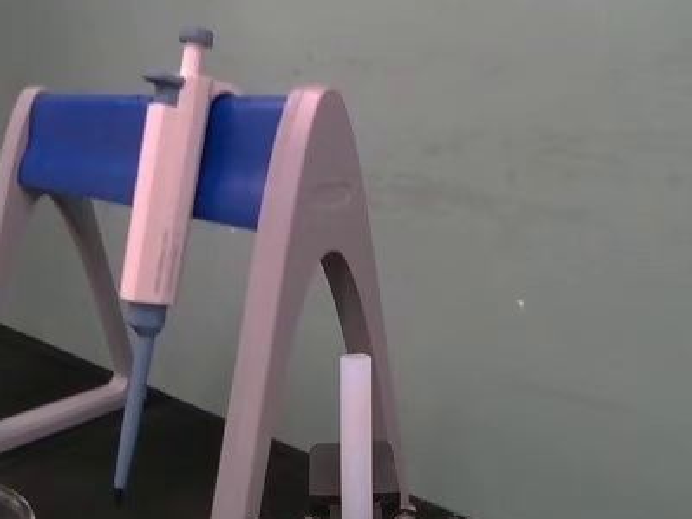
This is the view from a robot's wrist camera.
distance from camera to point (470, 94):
68.2cm
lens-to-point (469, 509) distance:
79.0cm
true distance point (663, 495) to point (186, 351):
63.6cm
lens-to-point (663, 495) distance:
66.2cm
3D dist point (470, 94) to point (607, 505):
42.6cm
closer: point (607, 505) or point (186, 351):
point (607, 505)
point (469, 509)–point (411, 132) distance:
42.4cm
